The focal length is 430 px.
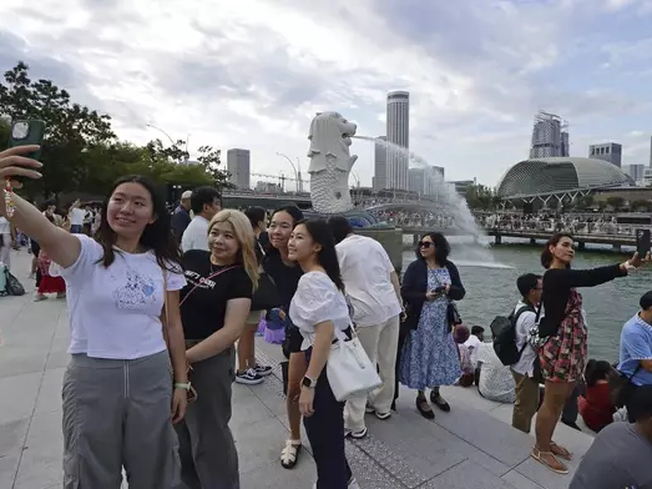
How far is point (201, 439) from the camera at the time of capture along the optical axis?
7.64 feet

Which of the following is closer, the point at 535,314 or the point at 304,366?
the point at 304,366

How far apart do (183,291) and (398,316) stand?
1840 millimetres

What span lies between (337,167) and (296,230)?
1178 cm

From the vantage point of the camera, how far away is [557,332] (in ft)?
9.88

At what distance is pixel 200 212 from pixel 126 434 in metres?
2.94

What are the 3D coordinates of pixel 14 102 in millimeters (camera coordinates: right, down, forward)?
(-18124, -8253, 26111)

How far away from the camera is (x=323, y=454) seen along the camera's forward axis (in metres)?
2.40

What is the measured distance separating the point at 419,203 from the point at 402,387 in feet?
118

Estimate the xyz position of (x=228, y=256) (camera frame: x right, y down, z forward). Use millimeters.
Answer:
(-519, 63, 2344)

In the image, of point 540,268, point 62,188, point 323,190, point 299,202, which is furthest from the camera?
point 299,202

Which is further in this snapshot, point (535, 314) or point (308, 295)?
point (535, 314)

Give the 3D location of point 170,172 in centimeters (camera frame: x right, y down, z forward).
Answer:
(-1320, -610, 3742)

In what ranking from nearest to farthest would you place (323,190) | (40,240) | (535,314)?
(40,240) → (535,314) → (323,190)

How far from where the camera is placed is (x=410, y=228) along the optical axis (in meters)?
33.3

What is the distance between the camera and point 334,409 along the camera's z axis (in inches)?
93.9

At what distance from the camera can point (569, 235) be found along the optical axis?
307cm

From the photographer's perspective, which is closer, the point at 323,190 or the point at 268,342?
the point at 268,342

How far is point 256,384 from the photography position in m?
4.29

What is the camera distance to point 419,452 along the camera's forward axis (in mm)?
3187

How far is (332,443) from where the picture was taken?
94.0 inches

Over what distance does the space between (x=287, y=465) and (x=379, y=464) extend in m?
0.65

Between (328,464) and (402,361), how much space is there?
1.74 m
